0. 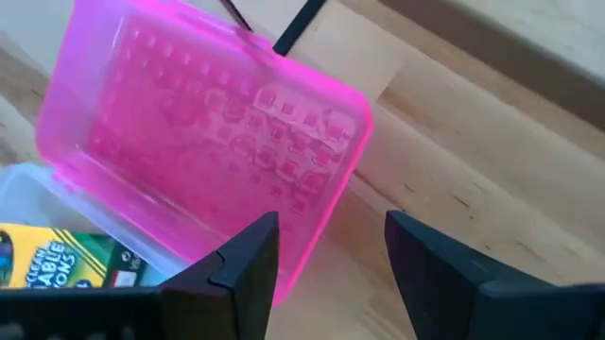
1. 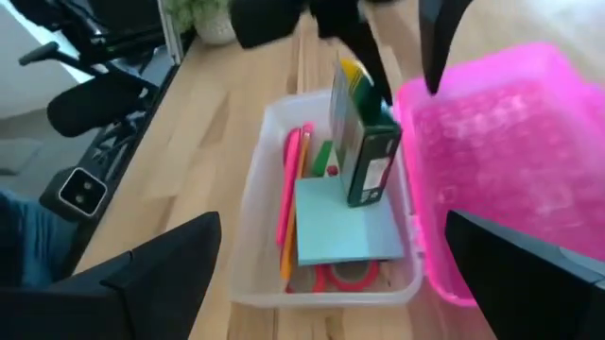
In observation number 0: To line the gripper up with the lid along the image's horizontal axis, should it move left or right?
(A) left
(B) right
A
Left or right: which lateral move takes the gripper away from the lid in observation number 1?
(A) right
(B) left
B
